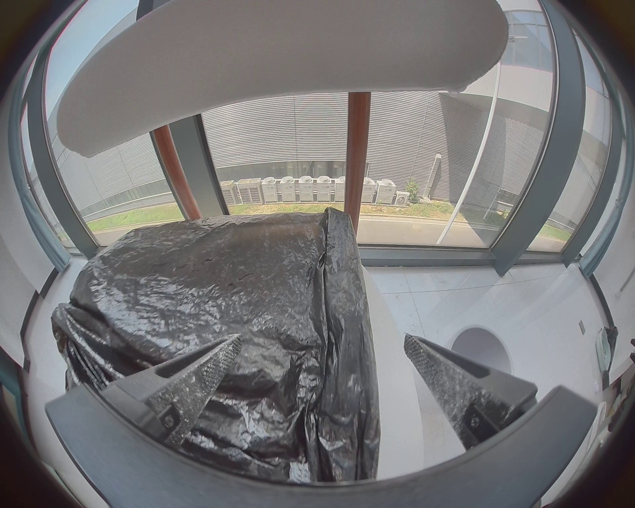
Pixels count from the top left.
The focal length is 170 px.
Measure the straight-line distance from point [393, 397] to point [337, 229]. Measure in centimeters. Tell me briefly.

approx 17cm

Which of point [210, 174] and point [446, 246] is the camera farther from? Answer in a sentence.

My answer is point [446, 246].

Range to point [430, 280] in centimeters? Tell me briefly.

69cm, roughly.

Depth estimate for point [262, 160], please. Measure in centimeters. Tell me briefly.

Estimated at 51cm.

